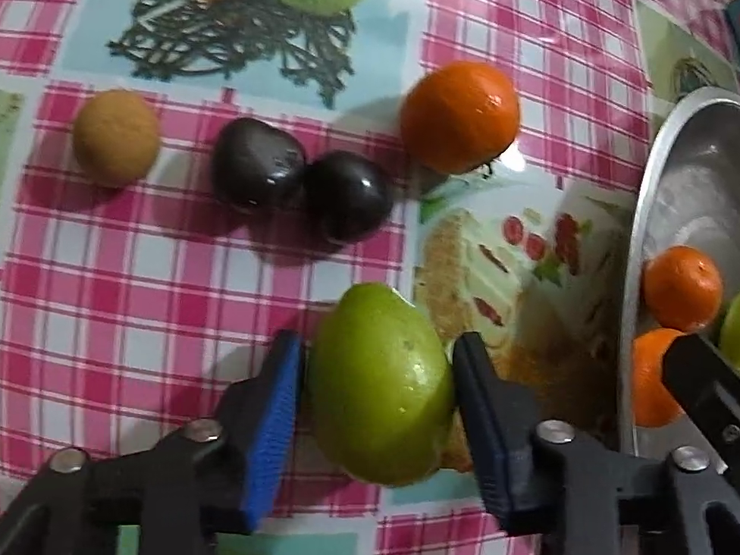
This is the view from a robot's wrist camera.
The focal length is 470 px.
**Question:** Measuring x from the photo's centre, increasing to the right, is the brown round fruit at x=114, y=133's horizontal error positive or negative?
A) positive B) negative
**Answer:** B) negative

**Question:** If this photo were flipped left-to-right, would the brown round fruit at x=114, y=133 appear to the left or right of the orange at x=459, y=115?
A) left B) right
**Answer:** B) right

